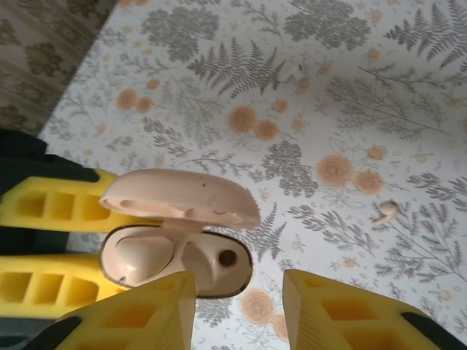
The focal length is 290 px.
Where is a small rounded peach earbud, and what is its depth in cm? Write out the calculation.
Location: (390, 209)
Endpoints: (380, 206), (389, 221)
Size in the image = sqrt((389 - 380)^2 + (221 - 206)^2) = 17 px
True size ≈ 1.9 cm
Distance = focal length * true size / size in the image = 290 * 1.9 / 17 = 32.4 cm
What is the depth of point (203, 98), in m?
0.440
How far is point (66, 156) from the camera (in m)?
0.505
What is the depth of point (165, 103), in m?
0.461
